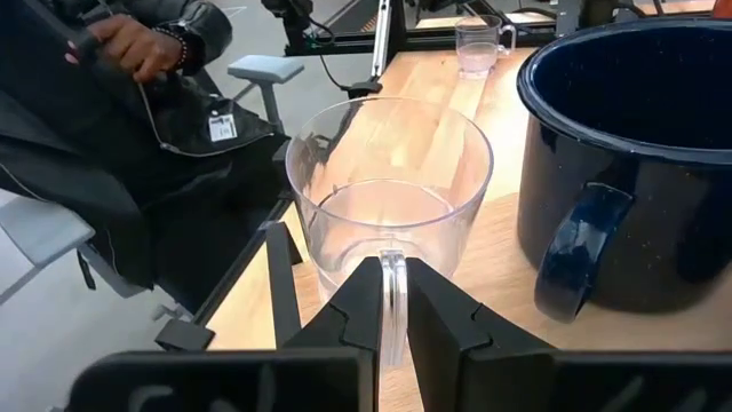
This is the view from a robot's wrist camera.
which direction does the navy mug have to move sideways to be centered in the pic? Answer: Left
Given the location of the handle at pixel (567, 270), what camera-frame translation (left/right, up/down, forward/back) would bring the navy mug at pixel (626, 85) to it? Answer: Left: 5.5 centimetres / down: 7.7 centimetres / back: 5.1 centimetres
